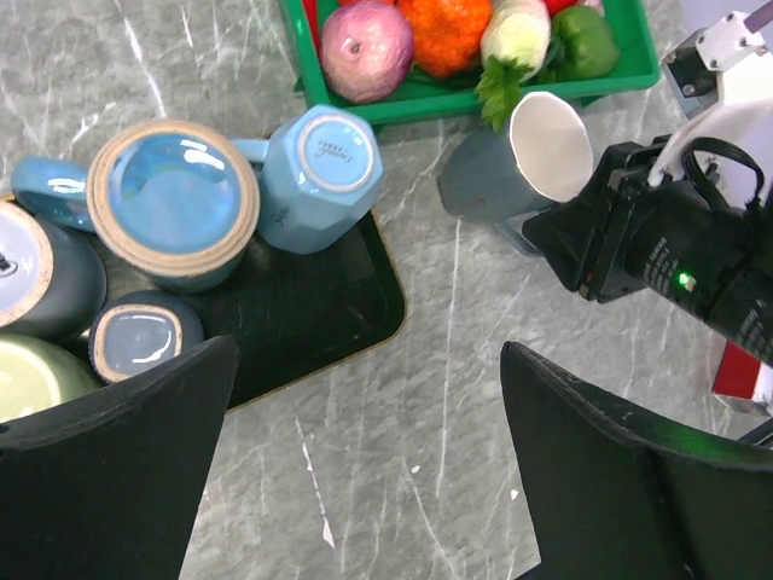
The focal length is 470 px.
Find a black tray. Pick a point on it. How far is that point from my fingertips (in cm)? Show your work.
Where the fingertips would meet: pixel (366, 349), depth ~ 14.9 cm
Black tray: pixel (298, 313), depth ~ 37.6 cm
Forward = object depth - fingertip depth = 37.6 - 14.9 = 22.7 cm
Right of the fingertips ~ -6.2 cm
Down from the fingertips ~ -0.1 cm
Straight-line distance = sqrt(forward**2 + right**2 + down**2) = sqrt(22.7**2 + (-6.2)**2 + (-0.1)**2) = 23.5 cm
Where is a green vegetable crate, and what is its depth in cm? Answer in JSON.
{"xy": [417, 108], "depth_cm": 36.5}
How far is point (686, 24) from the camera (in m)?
0.595
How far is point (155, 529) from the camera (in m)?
0.100
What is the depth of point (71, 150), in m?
0.329
